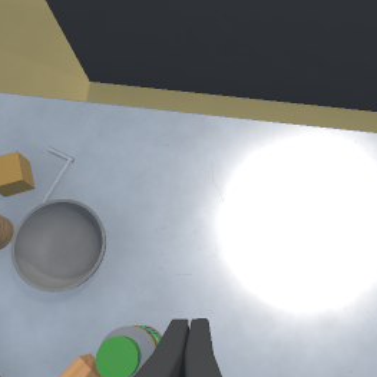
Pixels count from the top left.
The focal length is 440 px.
line length the surface at (x=175, y=148) to the bowl at (x=57, y=245) (cm):
15.5
estimated depth of the hex key at (x=62, y=172) (cm):
47.2
Euclidean the surface at (x=168, y=69)–the surface at (x=333, y=333) (cm):
81.4
